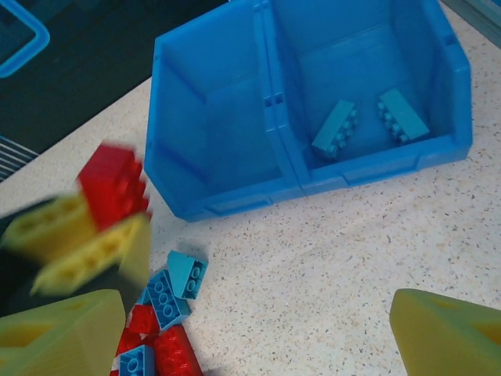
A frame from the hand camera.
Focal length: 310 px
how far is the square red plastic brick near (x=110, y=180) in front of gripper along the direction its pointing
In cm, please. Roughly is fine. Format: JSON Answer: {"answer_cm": 7}
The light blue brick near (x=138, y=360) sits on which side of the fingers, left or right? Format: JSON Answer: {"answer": "left"}
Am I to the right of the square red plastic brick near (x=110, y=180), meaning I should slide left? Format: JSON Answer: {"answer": true}
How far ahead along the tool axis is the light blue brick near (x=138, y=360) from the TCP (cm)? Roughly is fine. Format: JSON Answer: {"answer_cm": 14}
